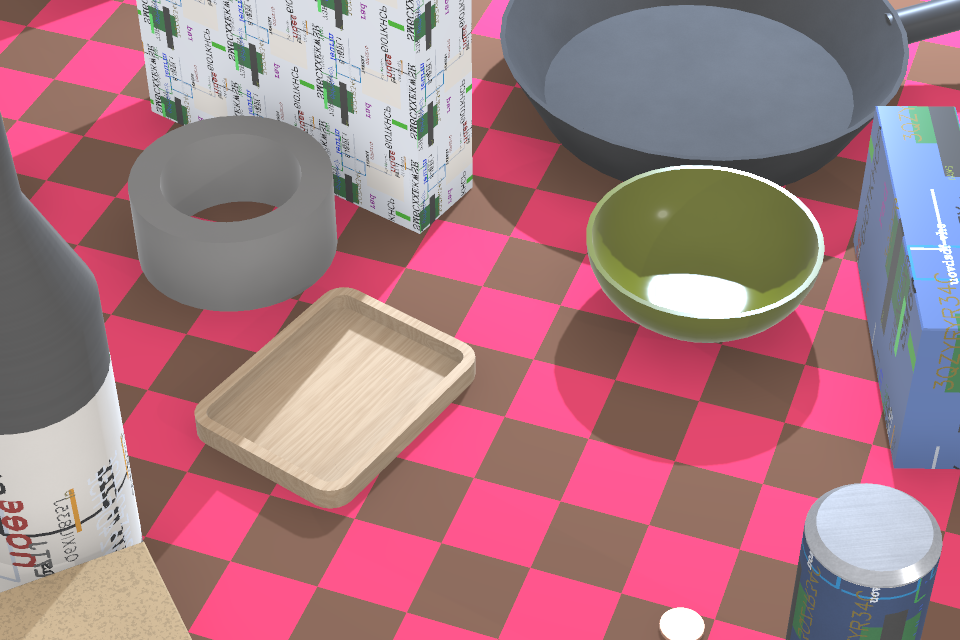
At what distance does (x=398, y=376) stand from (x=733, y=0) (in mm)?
392

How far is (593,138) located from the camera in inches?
43.33

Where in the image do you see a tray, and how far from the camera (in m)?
(335, 396), 1.007 m

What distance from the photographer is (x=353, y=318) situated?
1.05 metres

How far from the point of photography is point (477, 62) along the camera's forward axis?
1226mm

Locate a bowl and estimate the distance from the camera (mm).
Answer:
(704, 252), 1086 mm

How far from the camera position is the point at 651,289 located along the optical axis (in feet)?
3.49

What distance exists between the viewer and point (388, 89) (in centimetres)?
105.0

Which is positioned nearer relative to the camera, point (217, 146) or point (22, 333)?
point (22, 333)

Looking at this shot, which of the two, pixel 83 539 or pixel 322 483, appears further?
pixel 322 483

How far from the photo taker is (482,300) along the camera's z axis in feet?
3.49

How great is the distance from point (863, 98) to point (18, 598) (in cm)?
60.2

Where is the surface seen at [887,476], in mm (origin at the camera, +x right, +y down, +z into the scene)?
(199, 77, 970)

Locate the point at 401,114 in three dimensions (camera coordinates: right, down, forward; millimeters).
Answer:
(-42, -109, 1055)

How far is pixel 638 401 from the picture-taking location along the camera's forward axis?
1008 millimetres

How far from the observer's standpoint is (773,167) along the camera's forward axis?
3.608 feet

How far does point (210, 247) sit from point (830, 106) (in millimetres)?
393

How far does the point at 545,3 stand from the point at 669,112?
0.359 feet

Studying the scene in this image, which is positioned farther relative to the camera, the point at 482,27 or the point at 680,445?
the point at 482,27
